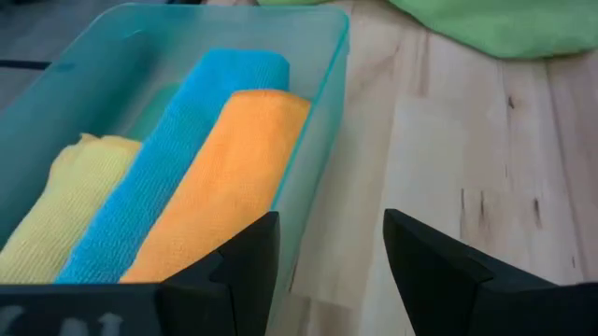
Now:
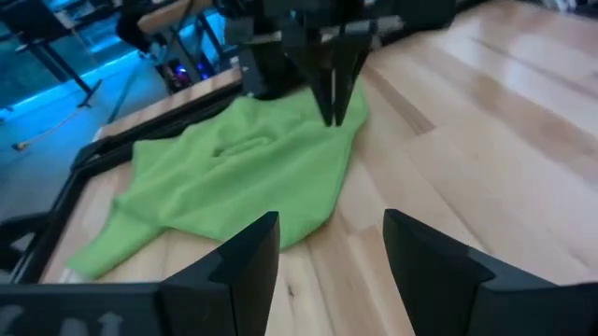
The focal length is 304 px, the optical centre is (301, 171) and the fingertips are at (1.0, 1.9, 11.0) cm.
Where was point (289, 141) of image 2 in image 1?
out of view
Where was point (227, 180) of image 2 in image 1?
out of view
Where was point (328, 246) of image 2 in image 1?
[579, 77]
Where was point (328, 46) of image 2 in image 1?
out of view
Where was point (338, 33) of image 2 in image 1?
out of view
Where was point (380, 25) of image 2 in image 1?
out of view
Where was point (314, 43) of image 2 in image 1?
out of view
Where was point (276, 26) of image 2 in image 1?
out of view
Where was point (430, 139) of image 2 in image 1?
out of view
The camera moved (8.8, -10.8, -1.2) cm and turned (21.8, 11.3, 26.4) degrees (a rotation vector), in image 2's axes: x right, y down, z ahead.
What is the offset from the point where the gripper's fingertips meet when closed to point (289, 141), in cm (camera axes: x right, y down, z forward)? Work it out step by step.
Same point in image 1: out of view, so can't triangulate
Depth by eye ≈ 34.7 cm
Right of the camera = (x − centre x) × depth ÷ focal length = (289 − 301) × 34.7 ÷ 304 = -1.4 cm
Down from the camera = (y − centre y) × depth ÷ focal length = (141 − 171) × 34.7 ÷ 304 = -3.4 cm
Offset = (right, down, depth) − fingertips = (-1.4, -3.4, 34.7) − (1.0, 1.9, 11.0) = (-2.4, -5.3, 23.7) cm
Between the fingers? no
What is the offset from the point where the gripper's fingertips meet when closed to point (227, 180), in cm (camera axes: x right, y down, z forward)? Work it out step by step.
Same point in image 1: out of view, so can't triangulate
Depth by eye ≈ 34.4 cm
Right of the camera = (x − centre x) × depth ÷ focal length = (227 − 301) × 34.4 ÷ 304 = -8.4 cm
Down from the camera = (y − centre y) × depth ÷ focal length = (180 − 171) × 34.4 ÷ 304 = 1.0 cm
Offset = (right, down, depth) − fingertips = (-8.4, 1.0, 34.4) − (1.0, 1.9, 11.0) = (-9.4, -0.9, 23.4) cm
Between the fingers? no
